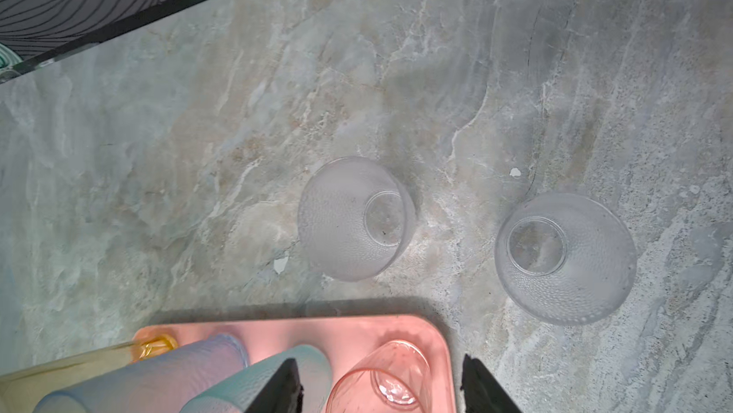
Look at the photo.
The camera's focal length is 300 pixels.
### Relative to the gripper, is the salmon-pink tray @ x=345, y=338 on the left? Reply YES or NO.
YES

### if the hand moves 0.3 m straight ahead, does it still fall short of the salmon-pink tray
Reply YES or NO.
NO

